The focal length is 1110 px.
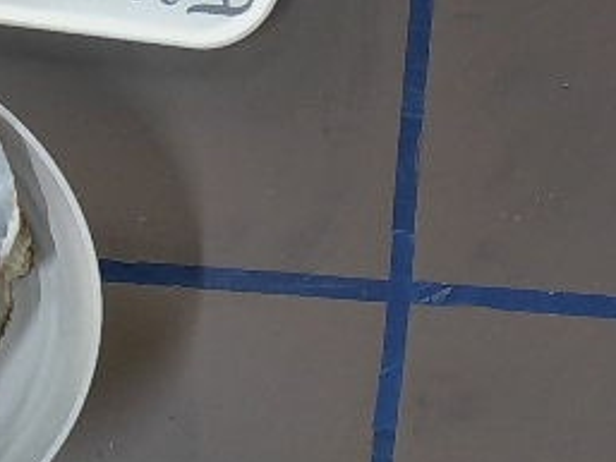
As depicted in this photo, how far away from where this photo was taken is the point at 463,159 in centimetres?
48.3

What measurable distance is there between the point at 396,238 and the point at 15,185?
161mm

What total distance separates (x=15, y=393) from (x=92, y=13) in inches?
6.46

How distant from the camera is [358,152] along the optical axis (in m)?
0.483

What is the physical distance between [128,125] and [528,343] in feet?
0.654

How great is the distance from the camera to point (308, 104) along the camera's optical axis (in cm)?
48.2

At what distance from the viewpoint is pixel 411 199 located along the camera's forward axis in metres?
0.484

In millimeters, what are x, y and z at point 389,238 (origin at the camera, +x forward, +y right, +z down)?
(486, 36, 3)

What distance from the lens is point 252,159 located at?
48.4cm

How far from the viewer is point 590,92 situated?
18.94 inches

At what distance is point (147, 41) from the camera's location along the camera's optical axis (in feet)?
1.577

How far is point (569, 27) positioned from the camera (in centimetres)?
47.9

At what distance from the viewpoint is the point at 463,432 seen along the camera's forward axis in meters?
0.491

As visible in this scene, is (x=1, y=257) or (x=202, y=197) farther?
(x=202, y=197)

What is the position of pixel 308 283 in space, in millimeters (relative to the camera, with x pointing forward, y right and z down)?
(487, 0, 23)

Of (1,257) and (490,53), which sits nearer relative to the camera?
(1,257)

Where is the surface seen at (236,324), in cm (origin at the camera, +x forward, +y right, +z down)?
(48.8, -3.2, 4.1)

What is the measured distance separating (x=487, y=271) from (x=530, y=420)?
7.0 cm

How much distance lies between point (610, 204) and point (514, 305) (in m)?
0.060

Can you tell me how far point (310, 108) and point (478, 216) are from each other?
0.284 ft
